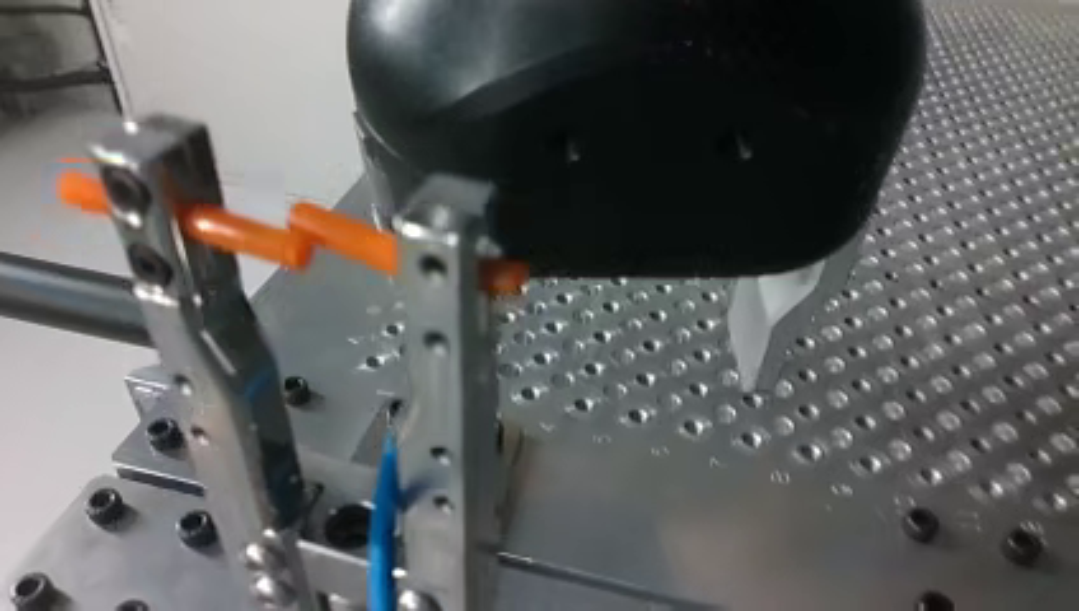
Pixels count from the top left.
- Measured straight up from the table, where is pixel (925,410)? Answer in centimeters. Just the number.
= 0.0
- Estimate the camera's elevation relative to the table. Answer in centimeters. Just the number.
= 20.0
